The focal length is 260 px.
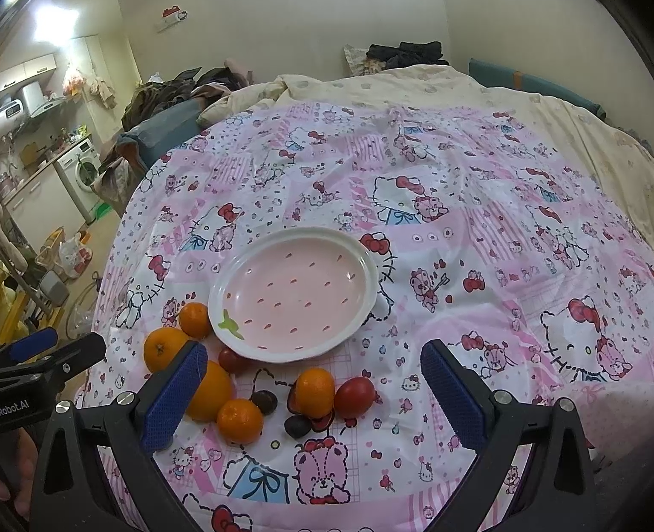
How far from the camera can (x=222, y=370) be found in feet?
0.755

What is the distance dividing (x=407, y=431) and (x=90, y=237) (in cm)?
262.7

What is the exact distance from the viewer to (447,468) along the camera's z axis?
143mm

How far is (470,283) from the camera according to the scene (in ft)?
0.925

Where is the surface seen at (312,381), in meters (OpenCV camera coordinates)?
(-0.011, 0.096, 0.204)

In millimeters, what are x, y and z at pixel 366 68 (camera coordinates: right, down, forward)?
(251, -1168, 1222)

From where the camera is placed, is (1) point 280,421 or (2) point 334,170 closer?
(1) point 280,421

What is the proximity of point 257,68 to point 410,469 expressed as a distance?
1.787 meters

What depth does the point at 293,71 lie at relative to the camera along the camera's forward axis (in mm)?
1279

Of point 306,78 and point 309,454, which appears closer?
point 309,454

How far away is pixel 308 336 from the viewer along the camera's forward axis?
0.889 ft

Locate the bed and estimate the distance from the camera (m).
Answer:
(495, 206), 0.335 m

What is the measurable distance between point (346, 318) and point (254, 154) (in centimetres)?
49.5

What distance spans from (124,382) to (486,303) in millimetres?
440

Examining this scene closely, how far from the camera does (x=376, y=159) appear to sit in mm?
506

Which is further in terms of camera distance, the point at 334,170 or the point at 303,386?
the point at 334,170

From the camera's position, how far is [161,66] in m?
1.043

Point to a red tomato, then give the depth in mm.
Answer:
[354, 396], 200 mm

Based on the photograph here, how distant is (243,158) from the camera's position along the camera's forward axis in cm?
58.3
